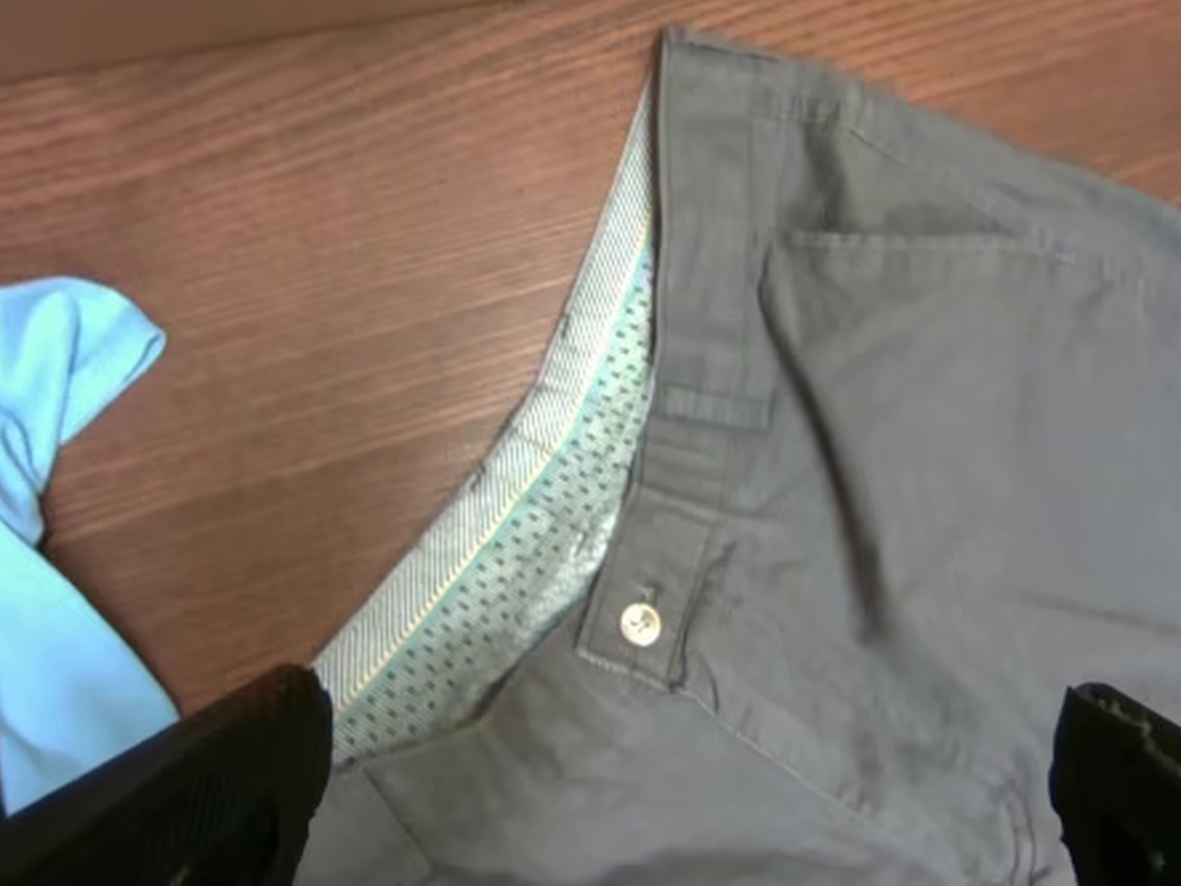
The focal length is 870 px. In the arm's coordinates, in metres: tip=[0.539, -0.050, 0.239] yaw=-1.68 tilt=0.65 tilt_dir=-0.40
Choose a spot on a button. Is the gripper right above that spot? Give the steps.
Button: at (637, 623)
Going straight down, the gripper lands at: (553, 598)
Gap right in the image ≈ 0.032 m
Gap up in the image ≈ -0.010 m
Image right, in the arm's axes = (cos(yaw), sin(yaw)) = (cos(-1.68), sin(-1.68)) = (-0.109, -0.994)
Image up, in the arm's axes = (-sin(yaw), cos(yaw)) = (0.994, -0.109)
Move = gap right × image right + gap up × image up = 0.032 × (-0.109, -0.994) + (-0.010) × (0.994, -0.109) = (-0.013, -0.031) m
Target = tip + move = (0.539, -0.050) + (-0.013, -0.031) = (0.526, -0.081) m
Length of the move = √((-0.013)² + (-0.031)²) = 0.034 m
Lined up (within 0.02 m)? 0.034 ≥ 0.02, so no
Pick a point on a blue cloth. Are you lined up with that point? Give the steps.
Blue cloth: at (30, 352)
Going straight down, the gripper lands at: (553, 598)
Gap right in the image ≈ -0.180 m
Gap up in the image ≈ 0.081 m
Image right, in the arm's axes = (cos(yaw), sin(yaw)) = (cos(-1.68), sin(-1.68)) = (-0.109, -0.994)
Image up, in the arm's axes = (-sin(yaw), cos(yaw)) = (0.994, -0.109)
Move = gap right × image right + gap up × image up = -0.180 × (-0.109, -0.994) + 0.081 × (0.994, -0.109) = (0.100, 0.170) m
Target = tip + move = (0.539, -0.050) + (0.100, 0.170) = (0.639, 0.120) m
Length of the move = √(0.100² + 0.170²) = 0.197 m
Lined up (within 0.02 m)? 0.197 ≥ 0.02, so no
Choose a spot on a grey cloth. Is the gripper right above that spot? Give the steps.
Grey cloth: at (1051, 456)
Going straight down, the gripper lands at: (553, 598)
Gap right in the image ≈ 0.215 m
Gap up in the image ≈ 0.062 m
Image right, in the arm's axes = (cos(yaw), sin(yaw)) = (cos(-1.68), sin(-1.68)) = (-0.109, -0.994)
Image up, in the arm's axes = (-sin(yaw), cos(yaw)) = (0.994, -0.109)
Move = gap right × image right + gap up × image up = 0.215 × (-0.109, -0.994) + 0.062 × (0.994, -0.109) = (0.038, -0.220) m
Target = tip + move = (0.539, -0.050) + (0.038, -0.220) = (0.577, -0.270) m
Length of the move = √(0.038² + (-0.220)²) = 0.223 m
Lined up (within 0.02 m)? 0.223 ≥ 0.02, so no
